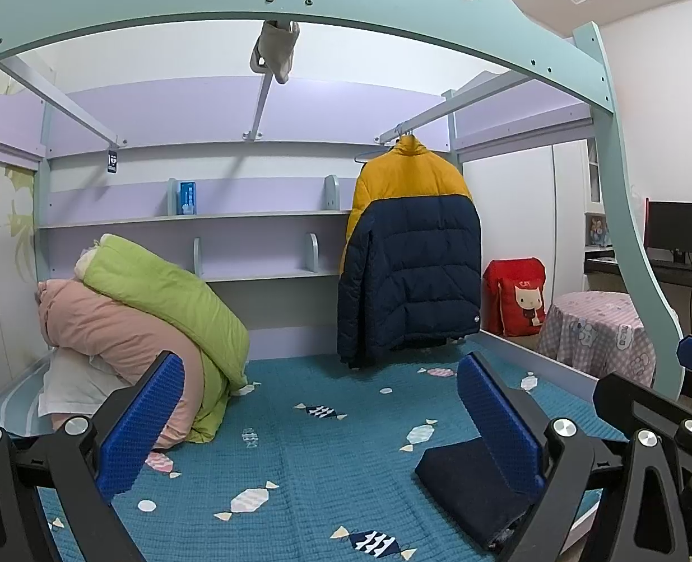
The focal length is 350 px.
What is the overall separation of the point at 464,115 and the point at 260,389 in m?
1.469

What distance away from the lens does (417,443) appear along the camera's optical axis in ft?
2.812

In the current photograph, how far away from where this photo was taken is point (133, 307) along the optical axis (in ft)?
2.643

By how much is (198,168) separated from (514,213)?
1670 millimetres

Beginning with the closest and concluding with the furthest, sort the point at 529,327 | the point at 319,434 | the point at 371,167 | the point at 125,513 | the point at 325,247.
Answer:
the point at 125,513
the point at 319,434
the point at 371,167
the point at 325,247
the point at 529,327

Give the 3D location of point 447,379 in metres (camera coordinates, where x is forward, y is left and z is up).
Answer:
(1.235, -0.390, -0.379)

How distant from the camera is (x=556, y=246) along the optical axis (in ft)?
6.467

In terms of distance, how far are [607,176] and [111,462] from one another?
1.172 m

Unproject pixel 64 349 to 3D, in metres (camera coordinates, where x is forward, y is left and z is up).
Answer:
(0.735, 0.806, -0.220)

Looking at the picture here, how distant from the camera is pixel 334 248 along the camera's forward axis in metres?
1.414

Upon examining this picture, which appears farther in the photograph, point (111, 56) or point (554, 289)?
point (554, 289)

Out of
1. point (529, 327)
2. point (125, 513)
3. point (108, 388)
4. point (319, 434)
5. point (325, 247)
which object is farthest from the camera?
point (529, 327)

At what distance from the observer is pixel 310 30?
126.3cm

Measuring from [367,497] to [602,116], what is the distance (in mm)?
1219

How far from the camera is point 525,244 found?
1.853m

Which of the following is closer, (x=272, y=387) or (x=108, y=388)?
(x=108, y=388)

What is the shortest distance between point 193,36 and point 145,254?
1.003 metres

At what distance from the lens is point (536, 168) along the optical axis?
1.821 m

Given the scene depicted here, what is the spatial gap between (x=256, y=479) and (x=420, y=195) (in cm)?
105.4

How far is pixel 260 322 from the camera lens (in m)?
1.412

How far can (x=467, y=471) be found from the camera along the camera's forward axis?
2.107ft

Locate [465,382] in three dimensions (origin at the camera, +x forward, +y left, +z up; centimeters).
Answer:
(11.5, -4.3, -3.7)
